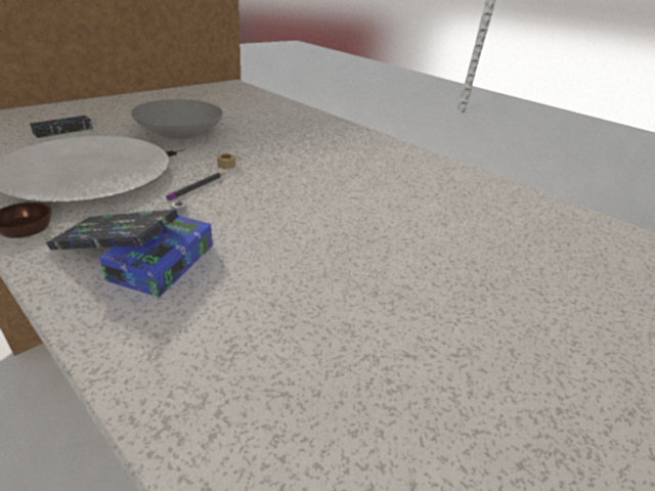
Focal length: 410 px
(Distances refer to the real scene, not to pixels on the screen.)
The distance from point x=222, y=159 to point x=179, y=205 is 16 centimetres.
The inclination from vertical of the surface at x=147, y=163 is 69 degrees.
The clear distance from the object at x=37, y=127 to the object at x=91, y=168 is 8 centimetres.
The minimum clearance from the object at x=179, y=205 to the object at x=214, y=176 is 2 centimetres.
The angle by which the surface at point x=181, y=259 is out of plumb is 1 degree.
